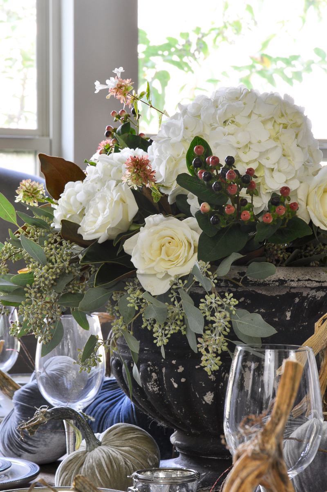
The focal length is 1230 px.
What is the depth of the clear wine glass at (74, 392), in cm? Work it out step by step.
Opposite edges: (68, 314), (68, 453)
Actual span ≈ 16.7 cm
Span in pixels = 453 − 314 = 139 px
Depth = focal length × actual span ÷ span in pixels = 1230 × 16.7 ÷ 139 = 147.8 cm
